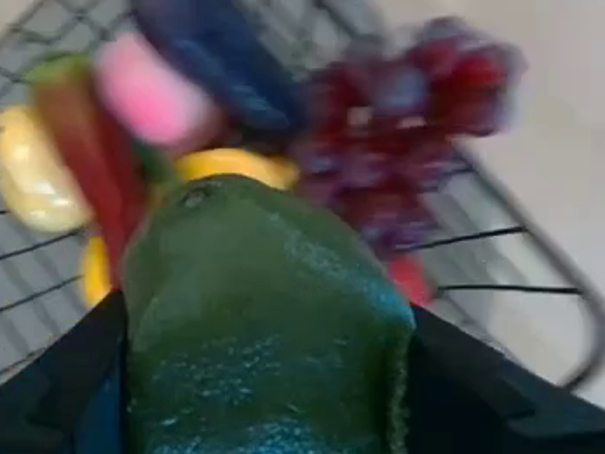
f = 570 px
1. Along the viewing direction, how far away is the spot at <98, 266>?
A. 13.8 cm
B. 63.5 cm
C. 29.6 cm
C. 29.6 cm
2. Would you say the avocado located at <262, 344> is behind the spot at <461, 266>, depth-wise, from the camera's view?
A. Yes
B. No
B. No
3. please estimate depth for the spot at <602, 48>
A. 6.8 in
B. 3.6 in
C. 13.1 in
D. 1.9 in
C. 13.1 in
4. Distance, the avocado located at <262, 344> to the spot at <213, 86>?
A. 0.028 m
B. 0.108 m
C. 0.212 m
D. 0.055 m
C. 0.212 m
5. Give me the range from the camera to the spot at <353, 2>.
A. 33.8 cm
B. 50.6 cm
A. 33.8 cm
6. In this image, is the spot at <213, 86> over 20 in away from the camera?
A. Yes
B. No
B. No
